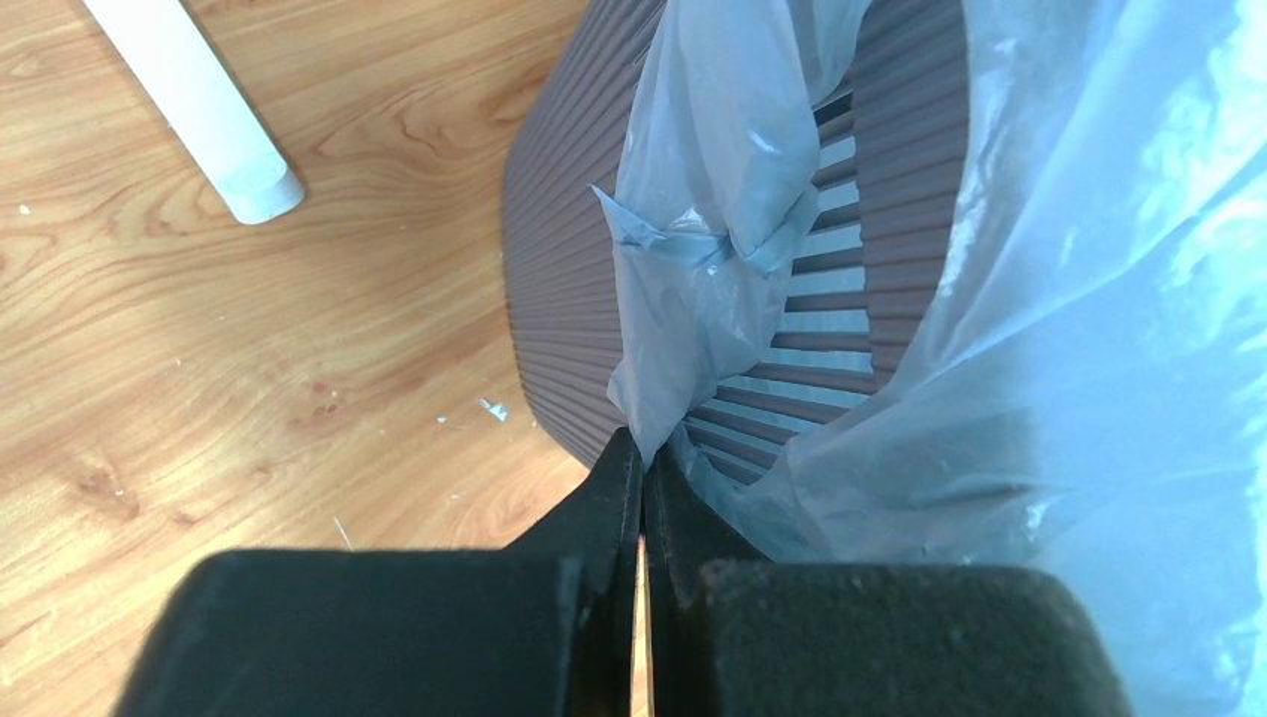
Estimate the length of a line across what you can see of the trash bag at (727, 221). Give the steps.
True span ≈ 3.9 cm
Edges: (617, 180), (798, 247)
Span in the image = √((798 - 617)² + (247 - 180)²) = 193 px
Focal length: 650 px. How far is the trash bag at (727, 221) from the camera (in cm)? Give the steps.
Distance = focal length · true span / span in the image = 650 · 3.9 / 193 = 13.1 cm
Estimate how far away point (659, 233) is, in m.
0.13
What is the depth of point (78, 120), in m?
0.26
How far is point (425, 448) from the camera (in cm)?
32.2
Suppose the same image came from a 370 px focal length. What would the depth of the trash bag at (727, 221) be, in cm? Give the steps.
Distance = focal length · true span / span in the image = 370 · 3.9 / 193 = 7.5 cm
